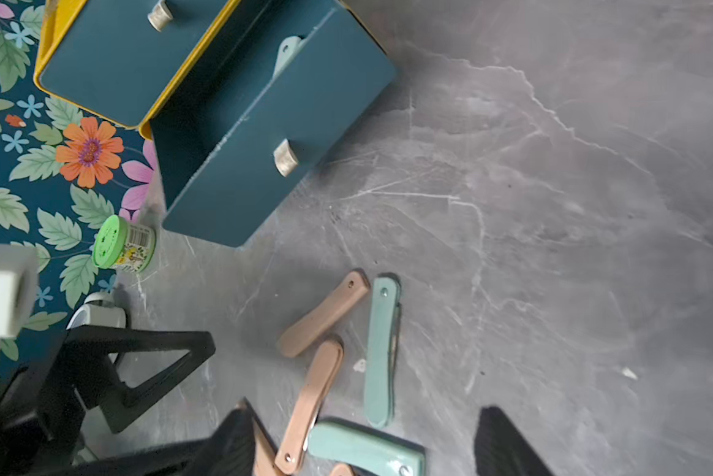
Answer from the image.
Operator: For the fingertips to meet the teal knife at (x=392, y=461), what sideways, vertical and forward/back shift is required? Reply in plain English.
Robot: About 2.6 cm right, 18.3 cm down and 11.0 cm forward.
Operator: Lateral offset direction of the bottom drawer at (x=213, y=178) relative to the TCP: left or right? Reply in plain English.
Robot: Should be left.
Operator: How far forward until the jaws are level with the bottom drawer? Reply in plain English.
Robot: 19.1 cm along the approach axis.
